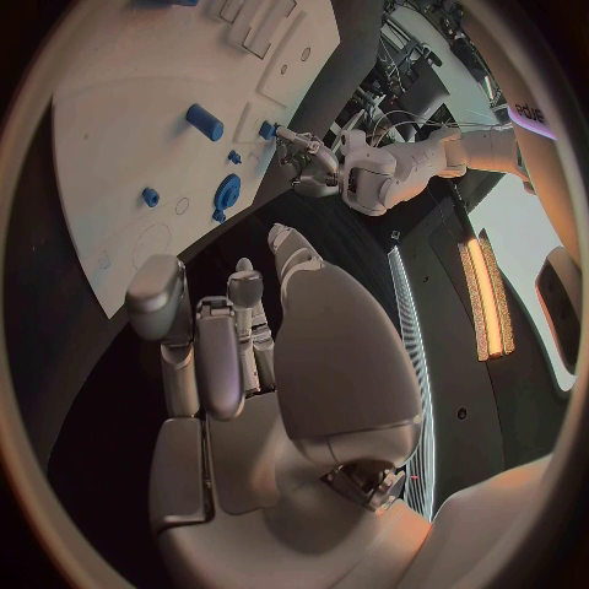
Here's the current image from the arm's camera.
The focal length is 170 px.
Give me the range from the camera to point (421,238).
Answer: 228.3 cm
From this vantage point, how far off is point (188,176)?
Answer: 16.0 cm
Camera distance of point (222,190)?
Answer: 24.0 cm
Point (196,131) — depth?
Answer: 12.4 cm
In this image, is point (431,216) over 500 cm away from the camera?
Answer: no
What's the distance between point (431,216) and point (222,190)?
Answer: 351.2 cm
Which of these two is further from the camera: point (205,228), point (412,292)?
Answer: point (412,292)
